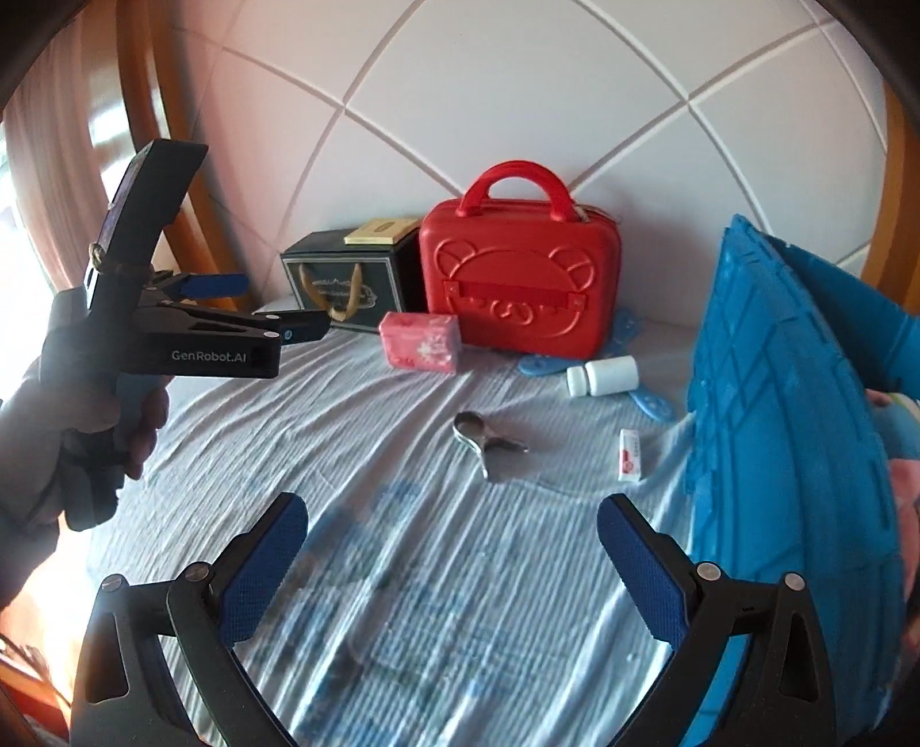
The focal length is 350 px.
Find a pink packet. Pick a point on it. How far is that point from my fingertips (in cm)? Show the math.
Where the fingertips would meet: at (456, 488), depth ≈ 12.9 cm
Pink packet: at (421, 341), depth ≈ 53.5 cm
Ahead = object depth - fingertip depth = 53.5 - 12.9 = 40.6 cm
Right of the fingertips ≈ -5.0 cm
Down from the fingertips ≈ -11.2 cm
Distance = √(ahead² + right² + down²) = √(40.6² + (-5.0)² + (-11.2)²) = 42.4 cm
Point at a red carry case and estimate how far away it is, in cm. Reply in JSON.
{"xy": [521, 282], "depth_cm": 48.1}
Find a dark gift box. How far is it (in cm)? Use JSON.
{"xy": [345, 282], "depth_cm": 61.3}
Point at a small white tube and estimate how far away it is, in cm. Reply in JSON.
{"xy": [630, 455], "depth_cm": 41.0}
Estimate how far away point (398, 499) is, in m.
0.427
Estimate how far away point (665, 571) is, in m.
0.070
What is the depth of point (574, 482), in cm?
41.4
